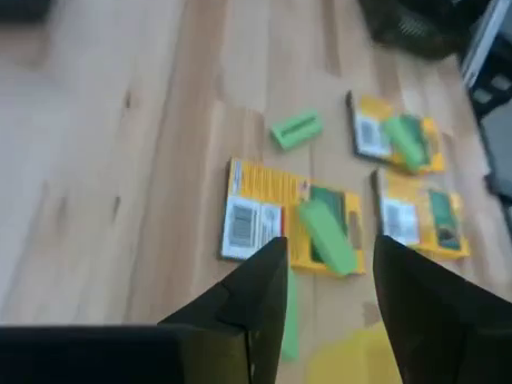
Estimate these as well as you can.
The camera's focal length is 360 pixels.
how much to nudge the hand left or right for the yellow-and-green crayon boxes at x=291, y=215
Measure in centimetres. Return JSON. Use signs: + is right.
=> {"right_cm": -1.9}
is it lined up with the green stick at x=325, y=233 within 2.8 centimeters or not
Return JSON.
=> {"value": false}
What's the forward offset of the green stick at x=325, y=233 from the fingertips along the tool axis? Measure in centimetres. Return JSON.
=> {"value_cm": 13.8}
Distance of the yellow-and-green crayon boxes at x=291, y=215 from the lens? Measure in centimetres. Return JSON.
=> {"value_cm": 26.5}
